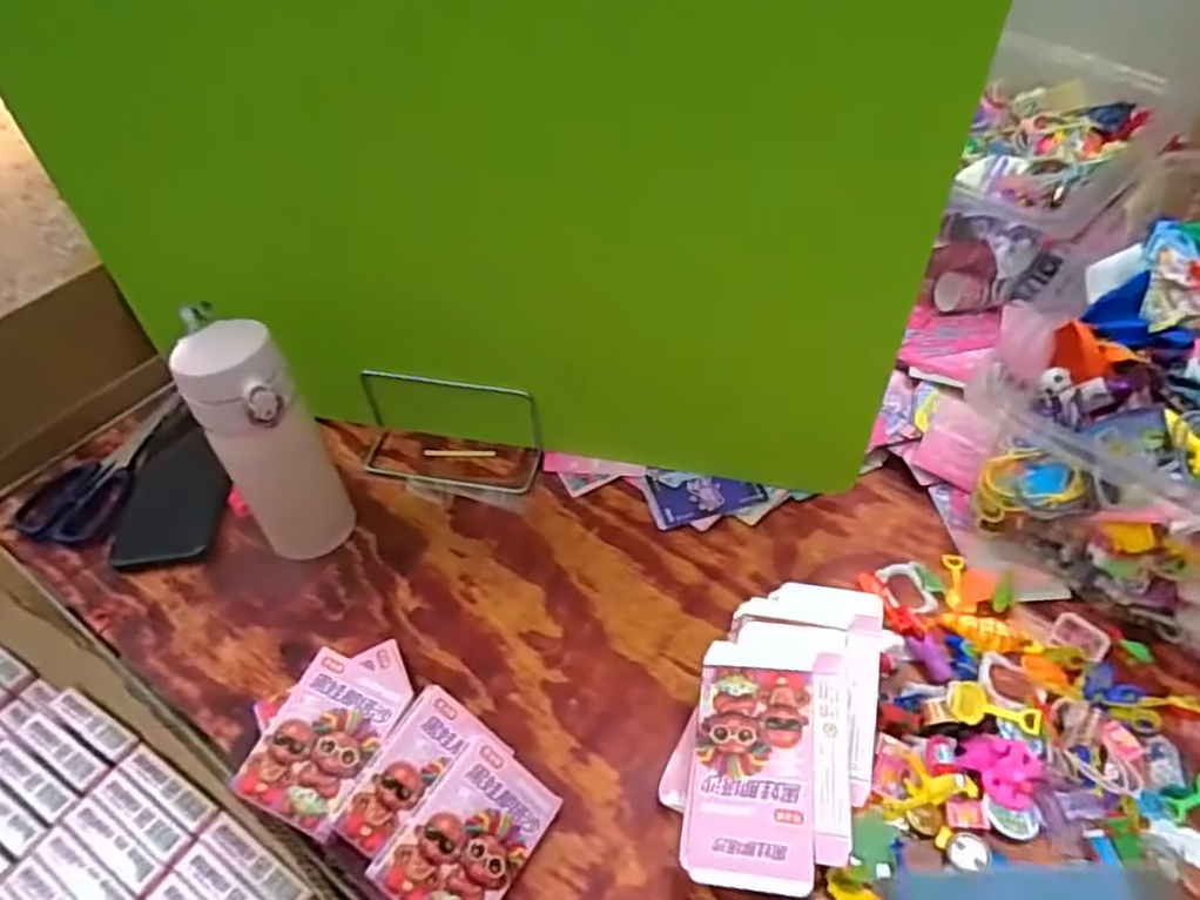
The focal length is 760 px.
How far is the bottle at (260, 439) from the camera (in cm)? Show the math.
Edges: (204, 326), (332, 551)
Physical size ≈ 18.1 cm
Apparent size = √((332 − 204)² + (551 − 326)²) = 259 px
Distance = focal length × physical size ÷ apparent size = 760 × 18.1 ÷ 259 = 53.1 cm
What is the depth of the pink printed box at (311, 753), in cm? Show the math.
Edges: (391, 640), (281, 820)
Physical size ≈ 12.7 cm
Apparent size = √((391 − 281)² + (820 − 640)²) = 211 px
Distance = focal length × physical size ÷ apparent size = 760 × 12.7 ÷ 211 = 45.7 cm
